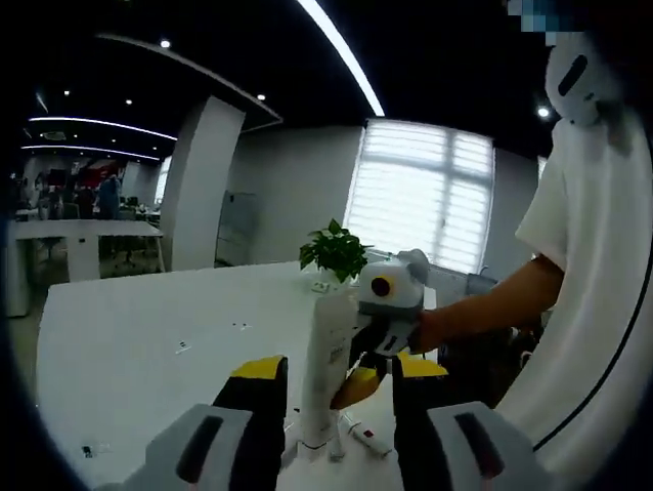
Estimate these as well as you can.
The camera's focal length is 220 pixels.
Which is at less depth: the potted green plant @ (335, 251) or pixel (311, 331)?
Pixel (311, 331) is nearer the lens.
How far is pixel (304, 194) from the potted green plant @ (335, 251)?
Straight line: 2.06 m.
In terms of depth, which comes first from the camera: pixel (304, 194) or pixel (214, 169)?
Pixel (214, 169) is closer.
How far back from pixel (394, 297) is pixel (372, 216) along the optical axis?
Pixel (372, 216) is farther by 2.36 m.
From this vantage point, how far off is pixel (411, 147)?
2.36 m or so.
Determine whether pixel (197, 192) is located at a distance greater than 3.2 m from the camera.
No.
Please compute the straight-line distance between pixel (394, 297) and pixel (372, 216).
Close to 2.44 m.
